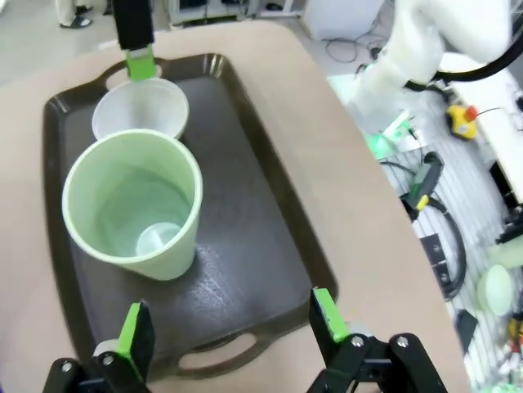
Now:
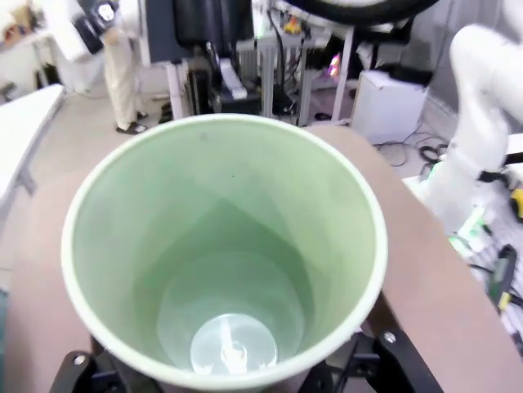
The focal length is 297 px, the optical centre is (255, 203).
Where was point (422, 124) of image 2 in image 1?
[378, 27]
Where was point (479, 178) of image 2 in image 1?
[405, 86]
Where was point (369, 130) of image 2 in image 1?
[321, 25]
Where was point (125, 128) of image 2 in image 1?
[68, 24]
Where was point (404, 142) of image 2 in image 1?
[355, 41]
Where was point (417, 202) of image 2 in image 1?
[336, 99]
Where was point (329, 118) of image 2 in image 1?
[281, 9]
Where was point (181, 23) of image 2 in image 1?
out of view
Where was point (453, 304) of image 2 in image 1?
[358, 194]
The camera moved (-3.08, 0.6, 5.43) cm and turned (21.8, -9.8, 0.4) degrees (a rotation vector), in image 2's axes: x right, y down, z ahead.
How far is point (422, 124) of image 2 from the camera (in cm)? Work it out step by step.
In image 1: (378, 27)
Lens distortion: too large to triangulate
Depth by eye: about 234.9 cm
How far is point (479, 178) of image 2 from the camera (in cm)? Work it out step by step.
In image 1: (405, 86)
Lens distortion: too large to triangulate
Depth by eye: about 42.5 cm
